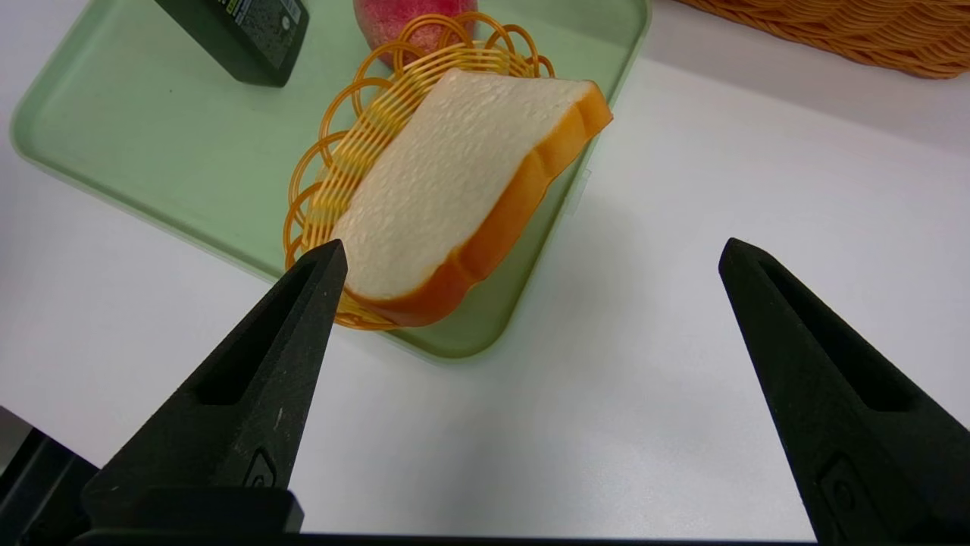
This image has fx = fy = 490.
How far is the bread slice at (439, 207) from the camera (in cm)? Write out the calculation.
True size: about 12.9 cm
Edges: (364, 305), (541, 78)
Size in the image = sqrt((541 - 364)^2 + (305 - 78)^2) = 288 px
Distance from the camera = focal length * true size / size in the image = 490 * 12.9 / 288 = 21.9 cm
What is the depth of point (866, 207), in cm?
27.0
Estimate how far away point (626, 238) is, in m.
0.282
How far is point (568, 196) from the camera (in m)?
0.286
